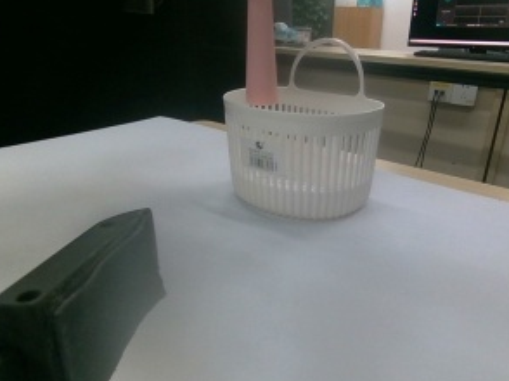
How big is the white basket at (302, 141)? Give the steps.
Actual size ~ 14.1 cm
Edge pixels: (229, 139), (380, 122)
Size in pixels = sqrt((380 - 229)**2 + (139 - 122)**2) = 152 px
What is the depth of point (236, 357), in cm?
20.5
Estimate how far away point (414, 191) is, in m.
0.42
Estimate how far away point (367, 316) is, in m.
0.24
